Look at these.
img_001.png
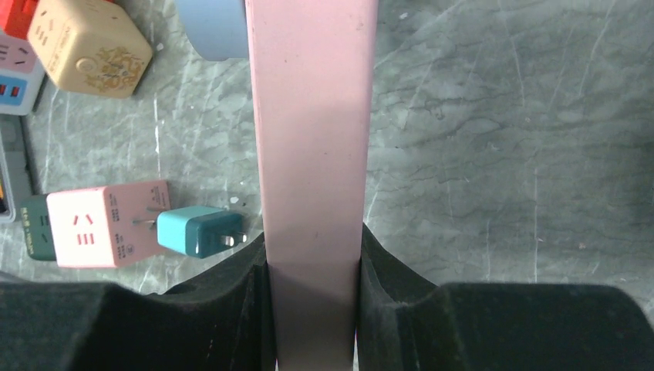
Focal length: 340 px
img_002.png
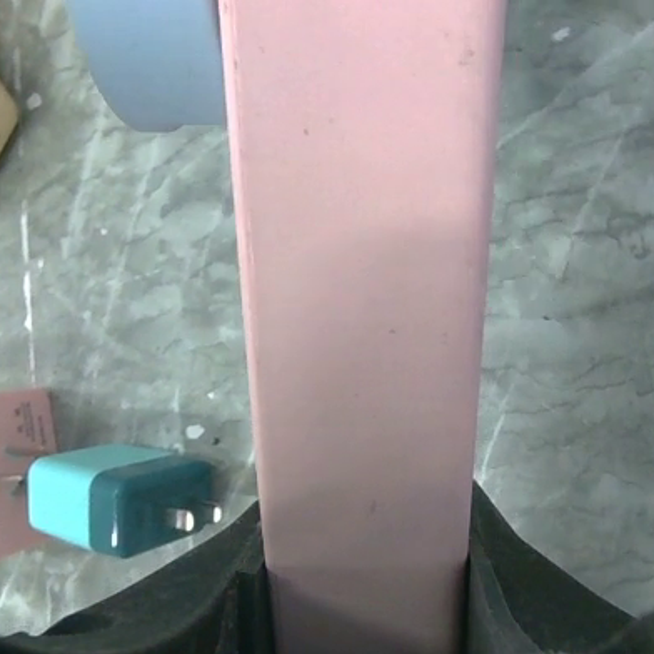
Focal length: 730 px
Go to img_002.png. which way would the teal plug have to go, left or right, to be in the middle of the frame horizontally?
right
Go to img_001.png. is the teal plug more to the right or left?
left
